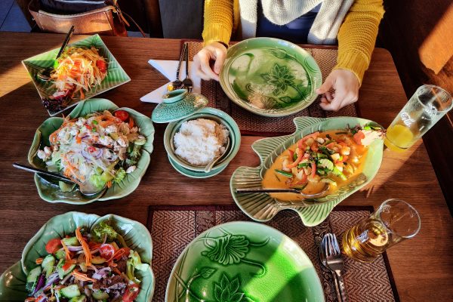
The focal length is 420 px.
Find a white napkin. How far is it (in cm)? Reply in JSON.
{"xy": [171, 77], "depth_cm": 109.5}
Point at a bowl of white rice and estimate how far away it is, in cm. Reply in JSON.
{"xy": [203, 140], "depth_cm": 94.7}
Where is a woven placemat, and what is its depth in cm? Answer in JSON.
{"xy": [263, 121], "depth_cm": 105.2}
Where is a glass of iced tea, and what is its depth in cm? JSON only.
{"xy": [381, 230], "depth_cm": 85.4}
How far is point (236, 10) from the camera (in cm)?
123.2
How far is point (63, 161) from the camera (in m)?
0.910
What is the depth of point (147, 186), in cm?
93.9
